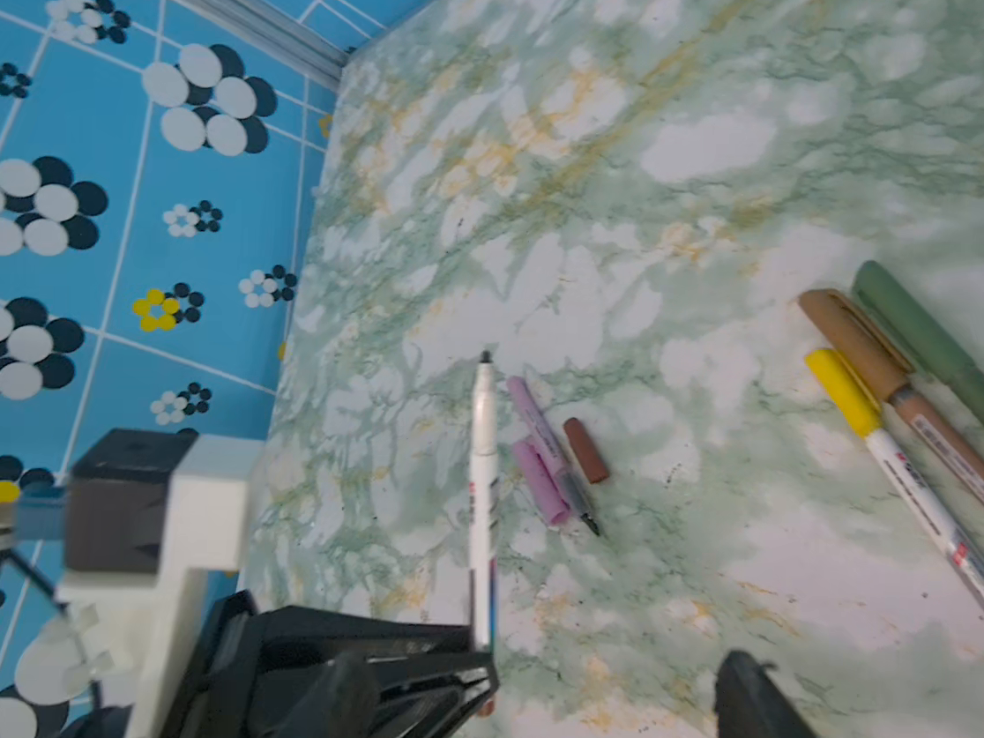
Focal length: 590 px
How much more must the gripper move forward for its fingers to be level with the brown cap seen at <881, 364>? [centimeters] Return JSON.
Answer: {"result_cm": 15.2}
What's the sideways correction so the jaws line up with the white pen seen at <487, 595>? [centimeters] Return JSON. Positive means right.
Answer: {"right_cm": -1.7}
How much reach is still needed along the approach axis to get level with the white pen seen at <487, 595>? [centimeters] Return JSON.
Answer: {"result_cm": 9.6}
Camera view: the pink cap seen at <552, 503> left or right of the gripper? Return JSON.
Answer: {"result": "right"}
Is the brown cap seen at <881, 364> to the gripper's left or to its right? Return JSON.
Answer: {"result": "right"}
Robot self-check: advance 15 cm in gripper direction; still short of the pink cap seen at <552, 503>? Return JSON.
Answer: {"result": true}
